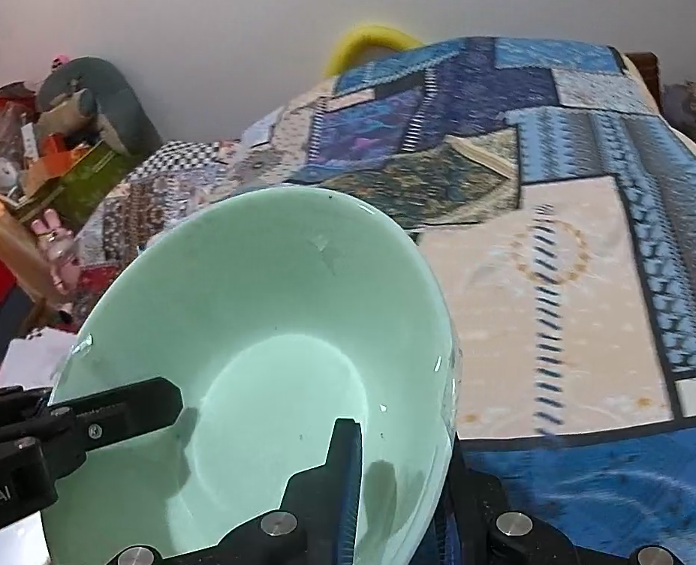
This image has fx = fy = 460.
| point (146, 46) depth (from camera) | 142.8 cm |
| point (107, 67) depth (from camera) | 142.7 cm |
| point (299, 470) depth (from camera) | 13.4 cm |
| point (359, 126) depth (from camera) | 62.1 cm |
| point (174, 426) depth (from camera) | 15.7 cm |
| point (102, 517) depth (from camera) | 12.3 cm |
